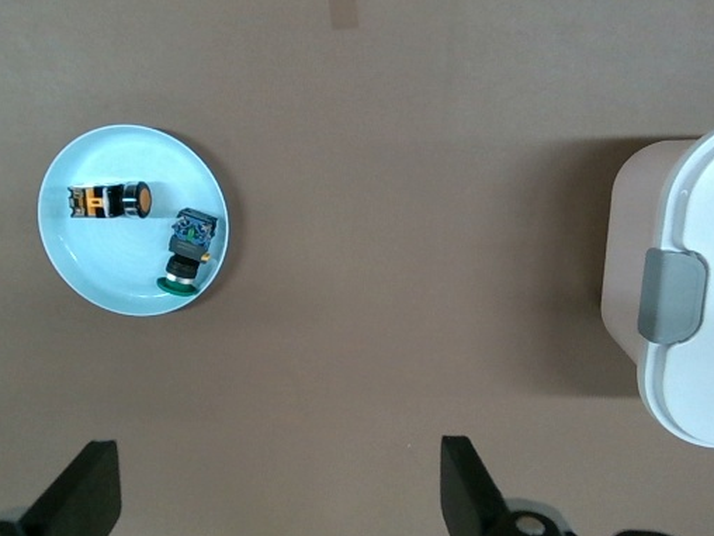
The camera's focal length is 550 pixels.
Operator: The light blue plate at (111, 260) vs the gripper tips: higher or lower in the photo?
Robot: higher
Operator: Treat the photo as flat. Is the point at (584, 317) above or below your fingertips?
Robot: above
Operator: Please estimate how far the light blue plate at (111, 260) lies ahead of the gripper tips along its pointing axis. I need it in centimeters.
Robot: ~38.0 centimeters
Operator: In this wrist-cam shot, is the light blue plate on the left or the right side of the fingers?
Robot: left
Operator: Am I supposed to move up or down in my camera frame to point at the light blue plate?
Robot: up
